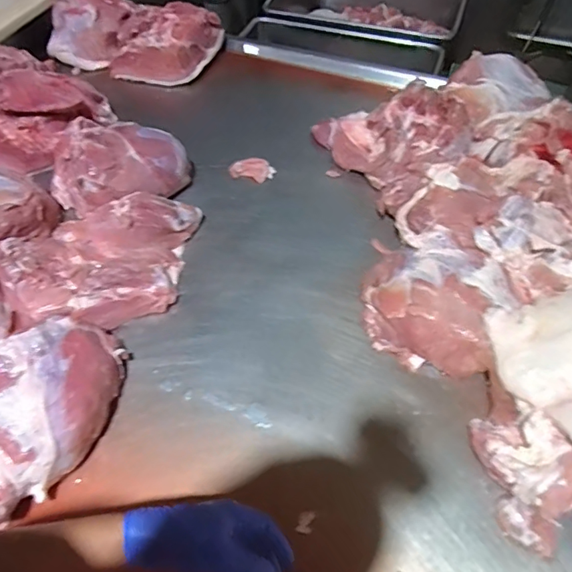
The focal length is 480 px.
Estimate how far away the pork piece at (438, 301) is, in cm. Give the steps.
Edges: (362, 301), (517, 301)
Physical size ~ 22.8 cm
Apparent size = 517 - 362 = 155 px
Distance from the camera = focal length * physical size / apparent size = 480 * 22.8 / 155 = 70.6 cm
